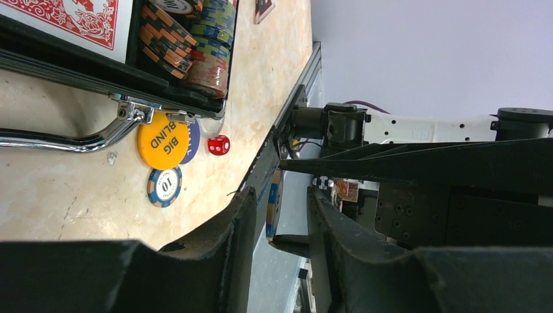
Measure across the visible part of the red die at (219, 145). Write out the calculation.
True size ≈ 2.4 cm
Opposite edges: (207, 145), (230, 145)
Apparent size = 230 - 207 = 23 px
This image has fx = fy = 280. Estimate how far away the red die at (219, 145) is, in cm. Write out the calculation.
Depth = focal length · true size / apparent size = 280 · 2.4 / 23 = 29.2 cm
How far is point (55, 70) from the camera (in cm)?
11.4
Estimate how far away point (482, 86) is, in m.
0.705
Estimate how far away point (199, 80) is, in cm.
20.5
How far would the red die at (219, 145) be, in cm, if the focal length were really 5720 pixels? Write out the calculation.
Depth = focal length · true size / apparent size = 5720 · 2.4 / 23 = 596.9 cm
